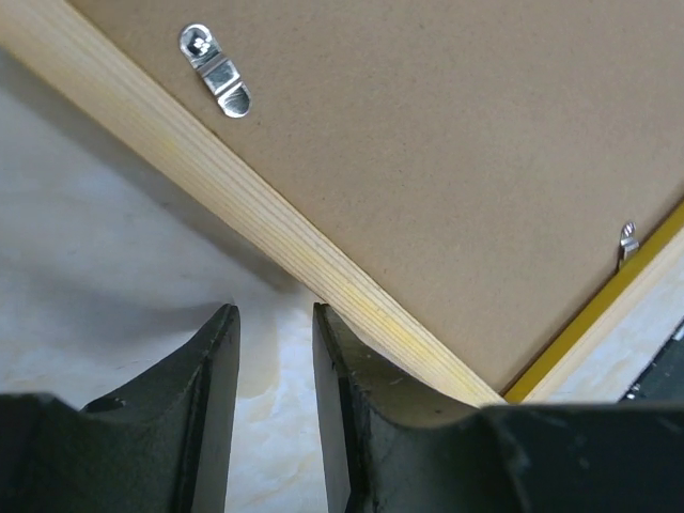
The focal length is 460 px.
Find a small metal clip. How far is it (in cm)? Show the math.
Pixel: (200, 47)
Edges: (187, 26), (245, 113)
Size in pixels = √((245 - 187)² + (113 - 26)²) = 105 px
True size ≈ 2.6 cm
Depth = focal length · true size / size in pixels = 460 · 2.6 / 105 = 11.4 cm
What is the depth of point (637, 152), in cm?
18.8
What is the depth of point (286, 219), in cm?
14.2
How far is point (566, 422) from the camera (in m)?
0.032
